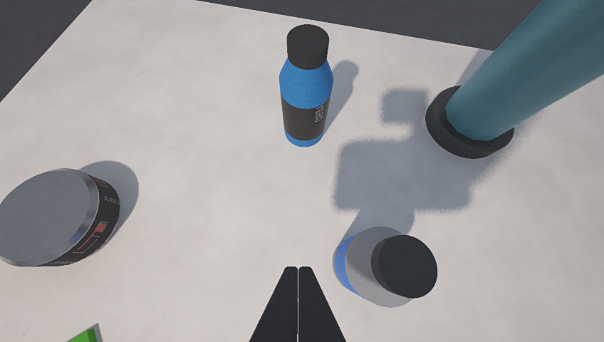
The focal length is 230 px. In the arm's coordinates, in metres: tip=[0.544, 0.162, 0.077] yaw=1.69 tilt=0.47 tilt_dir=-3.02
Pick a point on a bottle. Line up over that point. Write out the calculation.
Bottle: pixel (385, 266)
Where the gripper would land: (298, 271)
Offset right in the picture ≈ 0.045 m
Offset up in the picture ≈ 0.006 m
Picture right, in the arm's axes = (cos(yaw), sin(yaw)) = (cos(1.69), sin(1.69)) = (-0.119, 0.993)
Picture up, in the arm's axes = (-sin(yaw), cos(yaw)) = (-0.993, -0.119)
Move = offset right × picture right + offset up × picture up = 0.045 × (-0.119, 0.993) + 0.006 × (-0.993, -0.119) = (-0.011, 0.044) m
New position = tip + move = (0.544, 0.162) + (-0.011, 0.044) = (0.533, 0.206) m
Length of the move = √((-0.011)² + 0.044²) = 0.045 m
Lined up to begin with (within 0.02 m)? 0.045 ≥ 0.02, so no
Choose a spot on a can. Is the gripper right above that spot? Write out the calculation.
Can: pixel (57, 219)
Where the gripper would land: (298, 271)
Offset right in the picture ≈ -0.203 m
Offset up in the picture ≈ 0.040 m
Picture right, in the arm's axes = (cos(yaw), sin(yaw)) = (cos(1.69), sin(1.69)) = (-0.119, 0.993)
Picture up, in the arm's axes = (-sin(yaw), cos(yaw)) = (-0.993, -0.119)
Move = offset right × picture right + offset up × picture up = -0.203 × (-0.119, 0.993) + 0.040 × (-0.993, -0.119) = (-0.016, -0.206) m
New position = tip + move = (0.544, 0.162) + (-0.016, -0.206) = (0.528, -0.044) m
Length of the move = √((-0.016)² + (-0.206)²) = 0.207 m
Lined up (within 0.02 m)? 0.207 ≥ 0.02, so no
